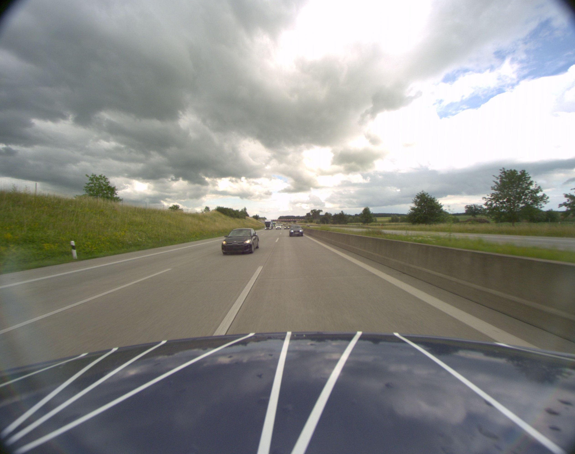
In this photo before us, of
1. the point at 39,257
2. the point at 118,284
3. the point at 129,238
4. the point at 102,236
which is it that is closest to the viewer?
the point at 118,284

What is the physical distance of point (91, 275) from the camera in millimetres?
8085

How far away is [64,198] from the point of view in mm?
22200

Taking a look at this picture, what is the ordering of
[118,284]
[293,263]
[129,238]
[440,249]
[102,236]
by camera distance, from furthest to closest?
[129,238] → [102,236] → [293,263] → [118,284] → [440,249]

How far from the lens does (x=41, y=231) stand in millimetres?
15145

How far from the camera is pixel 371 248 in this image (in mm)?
8584

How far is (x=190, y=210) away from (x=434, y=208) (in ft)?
193

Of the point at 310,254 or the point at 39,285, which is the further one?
the point at 310,254

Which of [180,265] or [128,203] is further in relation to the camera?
[128,203]

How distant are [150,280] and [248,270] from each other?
3260 millimetres

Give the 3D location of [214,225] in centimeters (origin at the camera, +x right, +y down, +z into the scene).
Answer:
(-1764, -21, 5038)

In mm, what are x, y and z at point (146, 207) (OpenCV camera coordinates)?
(-24055, -3280, 35942)

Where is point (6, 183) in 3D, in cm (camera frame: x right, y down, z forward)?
(-2410, -370, 1814)

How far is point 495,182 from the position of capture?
112ft

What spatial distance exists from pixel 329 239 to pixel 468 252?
1227 centimetres

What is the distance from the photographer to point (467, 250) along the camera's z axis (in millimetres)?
5014

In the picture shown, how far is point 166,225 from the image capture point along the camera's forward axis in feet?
105

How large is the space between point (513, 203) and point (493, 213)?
2.88 metres

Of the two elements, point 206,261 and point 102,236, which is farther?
point 102,236

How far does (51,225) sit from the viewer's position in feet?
54.6

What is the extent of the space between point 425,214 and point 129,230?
5863cm

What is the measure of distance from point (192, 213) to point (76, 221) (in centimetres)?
3430

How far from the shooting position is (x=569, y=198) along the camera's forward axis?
24.6 metres
